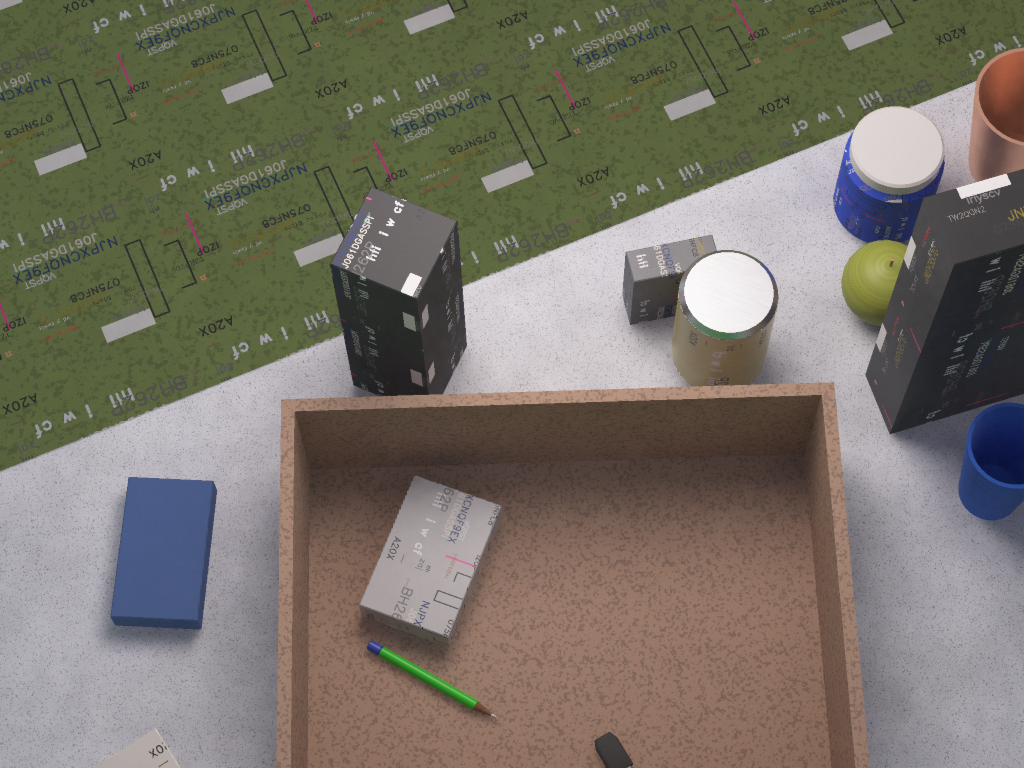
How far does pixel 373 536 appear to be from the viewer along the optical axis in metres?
1.710

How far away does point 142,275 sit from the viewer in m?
2.567

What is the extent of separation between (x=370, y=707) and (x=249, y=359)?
926mm

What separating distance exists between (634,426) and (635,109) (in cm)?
103.9

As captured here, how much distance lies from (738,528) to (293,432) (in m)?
0.349

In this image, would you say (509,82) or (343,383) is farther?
(509,82)

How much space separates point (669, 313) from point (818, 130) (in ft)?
3.015

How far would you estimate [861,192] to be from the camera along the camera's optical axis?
1739 millimetres

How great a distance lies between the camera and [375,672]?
1668 mm

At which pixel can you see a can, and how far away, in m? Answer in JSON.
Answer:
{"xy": [724, 319], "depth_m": 1.660}

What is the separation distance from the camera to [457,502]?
1691mm

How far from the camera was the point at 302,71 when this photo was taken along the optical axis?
2.671m

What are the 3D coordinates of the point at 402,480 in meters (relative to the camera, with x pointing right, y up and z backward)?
(-0.084, -0.074, -1.727)

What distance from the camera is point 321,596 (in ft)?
5.550

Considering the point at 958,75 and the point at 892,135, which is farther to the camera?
the point at 958,75

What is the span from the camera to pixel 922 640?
1675mm

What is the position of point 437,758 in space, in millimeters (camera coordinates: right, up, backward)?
(-54, -273, -1642)

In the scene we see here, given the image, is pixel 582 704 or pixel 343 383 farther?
pixel 343 383

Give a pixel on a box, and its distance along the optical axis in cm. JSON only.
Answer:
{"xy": [400, 297], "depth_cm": 156.3}
